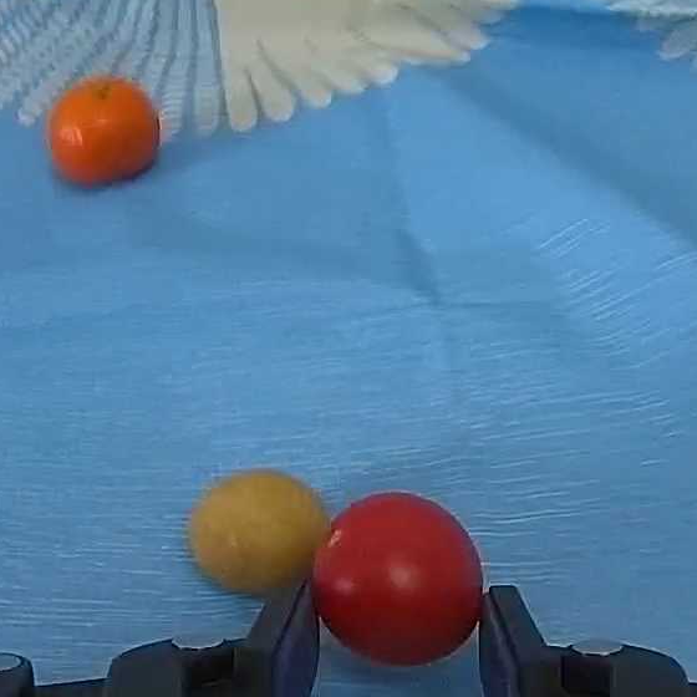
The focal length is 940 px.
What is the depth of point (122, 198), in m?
0.28
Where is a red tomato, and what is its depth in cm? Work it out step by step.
Pixel: (393, 565)
Endpoints: (397, 493), (397, 665)
Size in pixels = 665 - 493 = 172 px
Physical size ≈ 2.5 cm
Distance from the camera = focal length * physical size / size in pixels = 940 * 2.5 / 172 = 13.7 cm
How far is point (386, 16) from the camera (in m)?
0.36
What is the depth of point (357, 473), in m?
0.20
